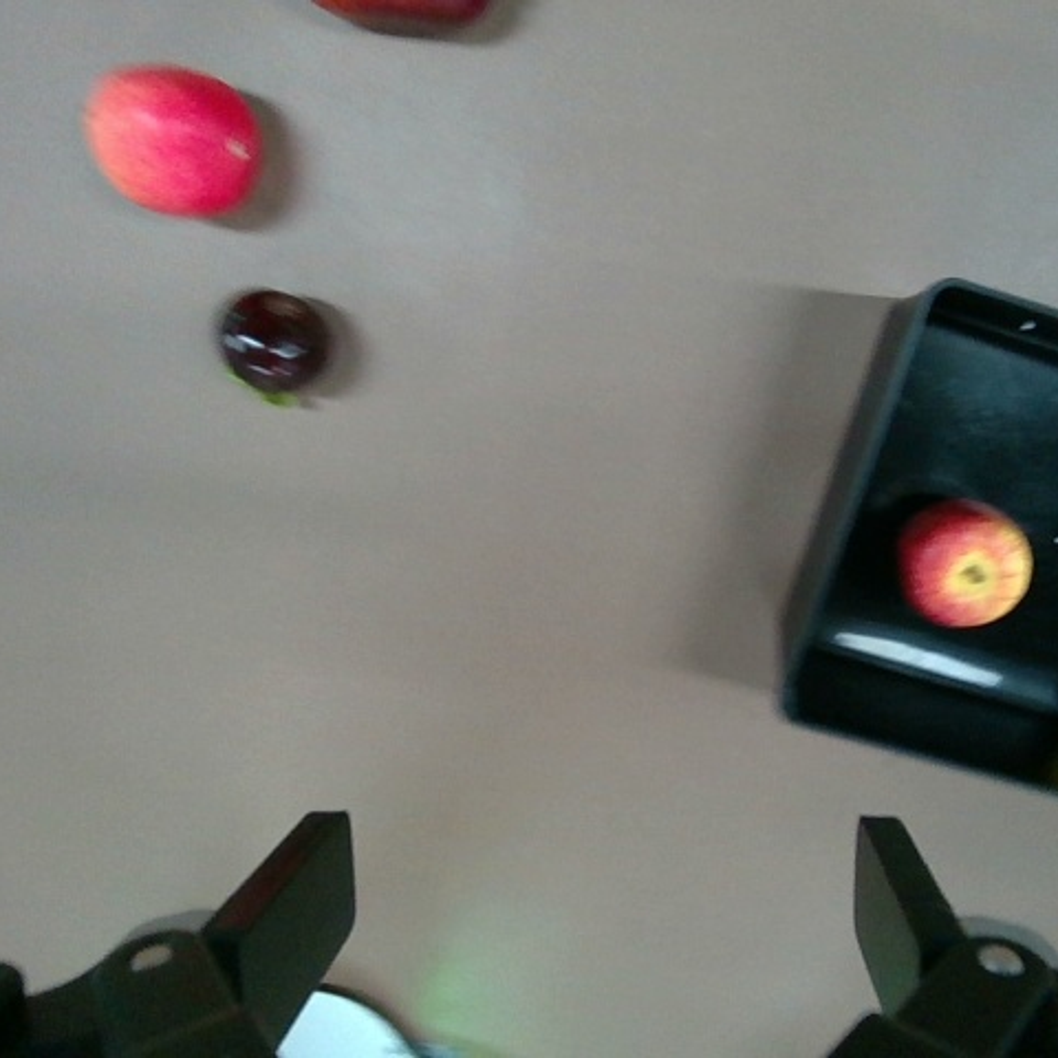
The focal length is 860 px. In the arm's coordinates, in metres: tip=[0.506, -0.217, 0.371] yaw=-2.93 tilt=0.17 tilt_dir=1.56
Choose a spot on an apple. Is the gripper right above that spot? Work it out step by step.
Apple: at (966, 556)
Going straight down, the gripper lands at: (663, 487)
Offset right in the picture ≈ 0.168 m
Offset up in the picture ≈ -0.027 m
Picture right, in the arm's axes = (cos(yaw), sin(yaw)) = (cos(-2.93), sin(-2.93)) = (-0.978, -0.210)
Picture up, in the arm's axes = (-sin(yaw), cos(yaw)) = (0.210, -0.978)
Move = offset right × picture right + offset up × picture up = 0.168 × (-0.978, -0.210) + (-0.027) × (0.210, -0.978) = (-0.170, -0.009) m
Target = tip + move = (0.506, -0.217) + (-0.170, -0.009) = (0.336, -0.226) m
Length of the move = √((-0.170)² + (-0.009)²) = 0.170 m
Lined up (within 0.02 m)? 0.170 ≥ 0.02, so no
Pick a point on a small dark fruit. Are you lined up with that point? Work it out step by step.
Small dark fruit: at (276, 340)
Going straight down, the gripper lands at: (663, 487)
Offset right in the picture ≈ -0.209 m
Offset up in the picture ≈ 0.094 m
Picture right, in the arm's axes = (cos(yaw), sin(yaw)) = (cos(-2.93), sin(-2.93)) = (-0.978, -0.210)
Picture up, in the arm's axes = (-sin(yaw), cos(yaw)) = (0.210, -0.978)
Move = offset right × picture right + offset up × picture up = -0.209 × (-0.978, -0.210) + 0.094 × (0.210, -0.978) = (0.224, -0.048) m
Target = tip + move = (0.506, -0.217) + (0.224, -0.048) = (0.730, -0.265) m
Length of the move = √(0.224² + (-0.048)²) = 0.229 m
Lined up (within 0.02 m)? 0.229 ≥ 0.02, so no
